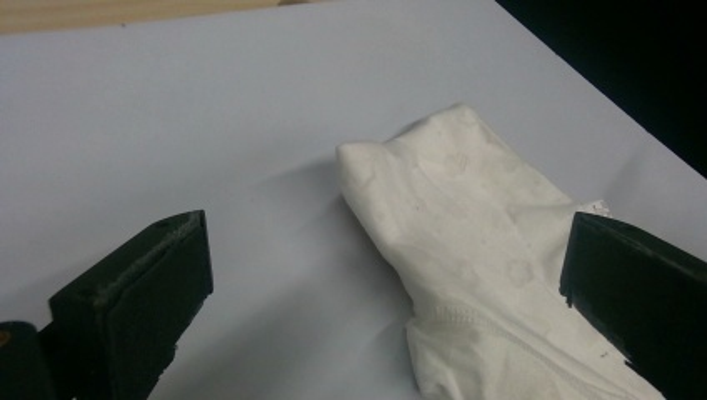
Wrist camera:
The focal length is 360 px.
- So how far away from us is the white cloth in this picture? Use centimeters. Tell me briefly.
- It's about 18.7 cm away.
